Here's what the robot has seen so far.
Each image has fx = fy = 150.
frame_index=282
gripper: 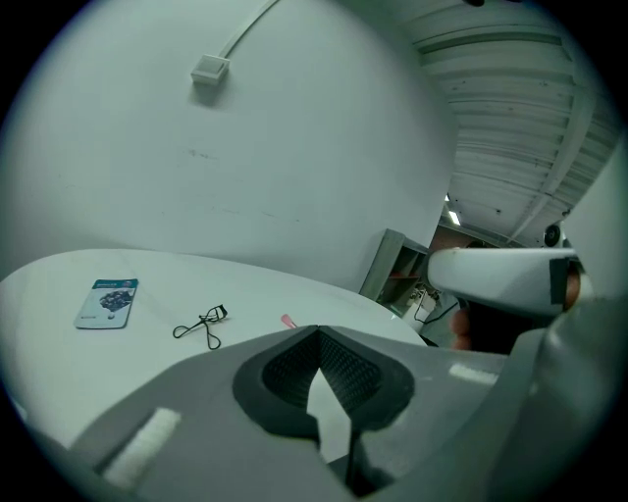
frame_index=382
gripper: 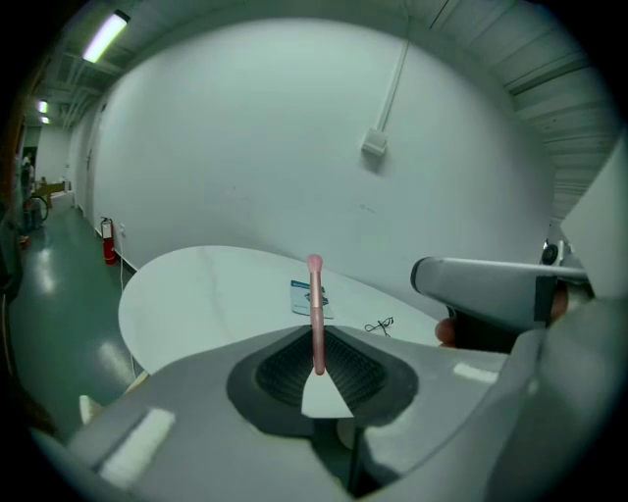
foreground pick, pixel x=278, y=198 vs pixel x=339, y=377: Pixel x=339, y=377.
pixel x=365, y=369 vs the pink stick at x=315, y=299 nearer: Pixel x=365, y=369.
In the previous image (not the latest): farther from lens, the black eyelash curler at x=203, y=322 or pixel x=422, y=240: Pixel x=422, y=240.
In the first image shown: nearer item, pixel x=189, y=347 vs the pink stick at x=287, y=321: Pixel x=189, y=347.
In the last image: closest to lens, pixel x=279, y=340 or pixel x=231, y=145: Pixel x=279, y=340.
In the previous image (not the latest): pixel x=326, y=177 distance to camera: 52.4 centimetres.
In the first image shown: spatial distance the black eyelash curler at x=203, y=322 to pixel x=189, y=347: 5.4 centimetres.
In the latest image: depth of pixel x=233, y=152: 53.2 centimetres.
